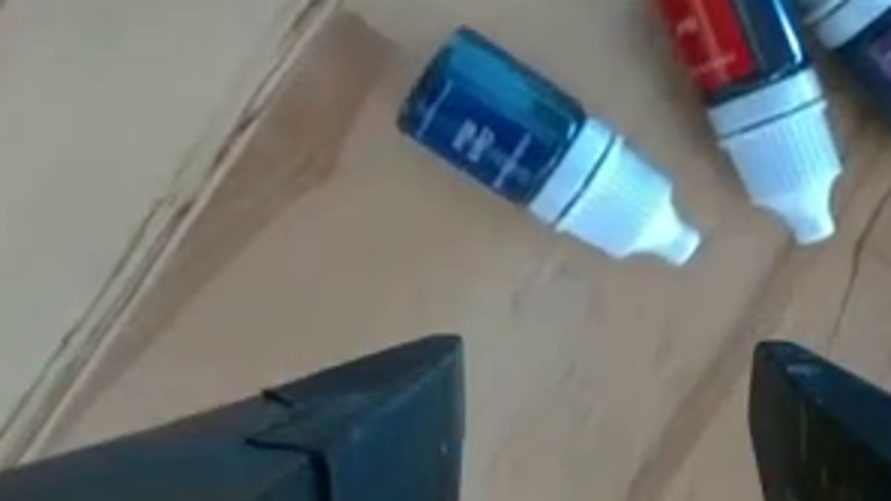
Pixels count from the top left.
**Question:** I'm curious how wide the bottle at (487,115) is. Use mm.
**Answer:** 16 mm

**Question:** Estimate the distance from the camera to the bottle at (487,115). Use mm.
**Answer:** 146 mm

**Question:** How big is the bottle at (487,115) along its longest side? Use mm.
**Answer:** 48 mm

